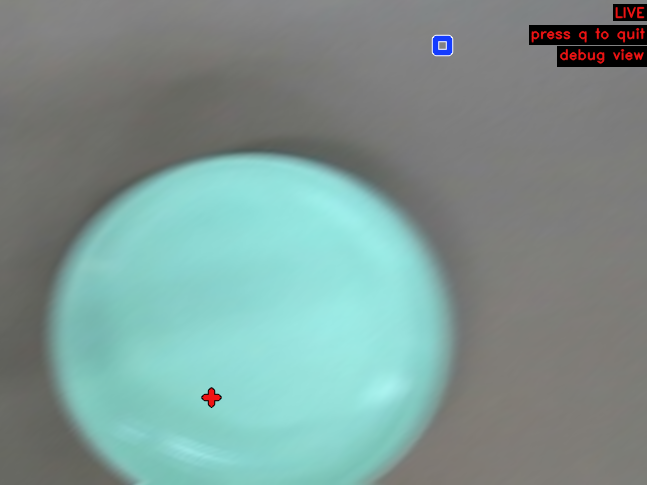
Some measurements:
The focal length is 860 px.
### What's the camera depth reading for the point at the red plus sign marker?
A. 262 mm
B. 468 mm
B. 468 mm

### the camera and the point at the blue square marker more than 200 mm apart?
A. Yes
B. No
A. Yes

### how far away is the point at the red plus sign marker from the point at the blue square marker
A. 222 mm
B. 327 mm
A. 222 mm

